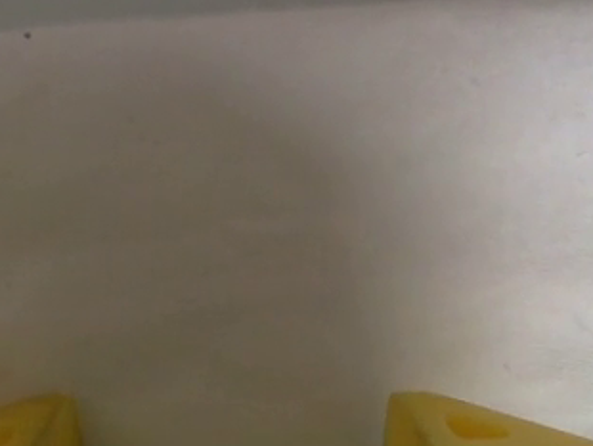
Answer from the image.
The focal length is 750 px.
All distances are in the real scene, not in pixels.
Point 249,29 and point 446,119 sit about 1.2 inches from each other.
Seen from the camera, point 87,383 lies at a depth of 3.7 inches.
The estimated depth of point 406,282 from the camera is 4.2 inches.
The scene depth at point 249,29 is 3.7 inches.
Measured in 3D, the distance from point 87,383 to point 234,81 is 1.7 inches.
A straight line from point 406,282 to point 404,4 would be 1.5 inches long.
